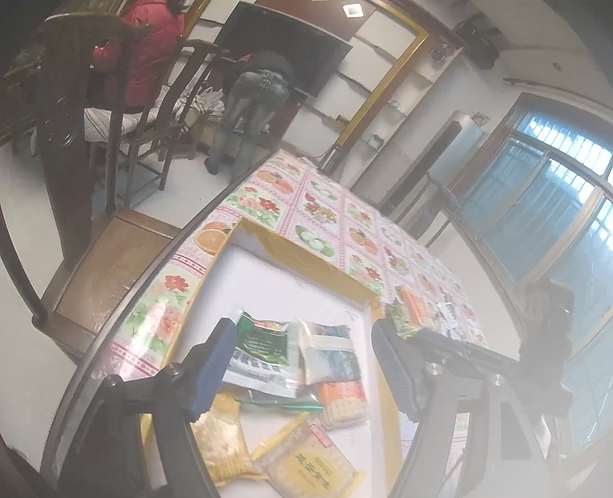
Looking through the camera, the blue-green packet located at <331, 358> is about 210 mm away.
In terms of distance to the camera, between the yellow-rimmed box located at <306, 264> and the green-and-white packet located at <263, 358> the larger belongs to the yellow-rimmed box.
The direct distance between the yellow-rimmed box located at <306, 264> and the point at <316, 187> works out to 345 mm.
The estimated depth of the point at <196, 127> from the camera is 1548 mm.
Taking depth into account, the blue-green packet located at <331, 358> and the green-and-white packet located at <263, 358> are 70 mm apart.
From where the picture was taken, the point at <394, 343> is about 90 mm away.
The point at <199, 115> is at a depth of 1430 mm.
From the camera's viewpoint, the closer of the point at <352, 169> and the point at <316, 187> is the point at <316, 187>.
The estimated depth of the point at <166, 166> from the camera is 1230 mm.
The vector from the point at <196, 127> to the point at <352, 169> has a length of 1550 mm.
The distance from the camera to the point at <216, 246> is 267 mm.
